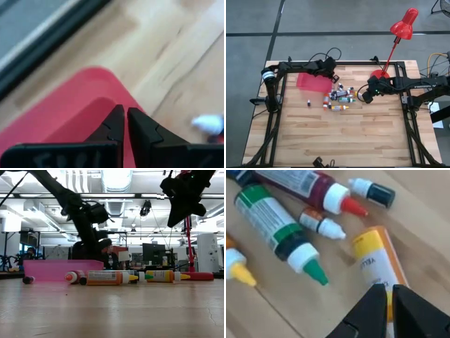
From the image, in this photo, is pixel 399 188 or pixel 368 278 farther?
pixel 399 188

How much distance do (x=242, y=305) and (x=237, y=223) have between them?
0.087m

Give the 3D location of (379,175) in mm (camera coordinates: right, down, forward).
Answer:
(44, -82, 299)

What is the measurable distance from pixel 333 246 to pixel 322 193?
0.175ft

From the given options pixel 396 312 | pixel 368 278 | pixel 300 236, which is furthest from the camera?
pixel 300 236

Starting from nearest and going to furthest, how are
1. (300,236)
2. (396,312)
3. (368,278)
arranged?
(396,312), (368,278), (300,236)

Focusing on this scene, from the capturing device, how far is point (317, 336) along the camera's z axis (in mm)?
273

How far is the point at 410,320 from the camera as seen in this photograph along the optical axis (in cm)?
8.1

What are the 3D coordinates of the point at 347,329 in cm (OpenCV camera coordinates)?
(0.3, 1.8, 7.0)

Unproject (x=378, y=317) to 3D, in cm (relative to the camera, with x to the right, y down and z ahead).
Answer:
(1.1, 1.7, 7.8)

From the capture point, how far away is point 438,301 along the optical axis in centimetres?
26.0

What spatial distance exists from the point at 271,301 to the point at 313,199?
0.350ft

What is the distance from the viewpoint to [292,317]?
28.1 centimetres

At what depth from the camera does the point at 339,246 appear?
289 mm

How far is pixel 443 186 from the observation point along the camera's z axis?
28.4cm

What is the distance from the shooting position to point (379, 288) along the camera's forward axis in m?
0.102

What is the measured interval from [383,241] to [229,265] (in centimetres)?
14.2

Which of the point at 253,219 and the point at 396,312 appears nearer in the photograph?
the point at 396,312

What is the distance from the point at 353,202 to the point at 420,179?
3.07 inches

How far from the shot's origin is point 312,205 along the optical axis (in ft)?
0.918

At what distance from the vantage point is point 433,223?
0.277 meters

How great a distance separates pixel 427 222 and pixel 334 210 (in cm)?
9.2

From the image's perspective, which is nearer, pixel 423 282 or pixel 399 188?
pixel 423 282
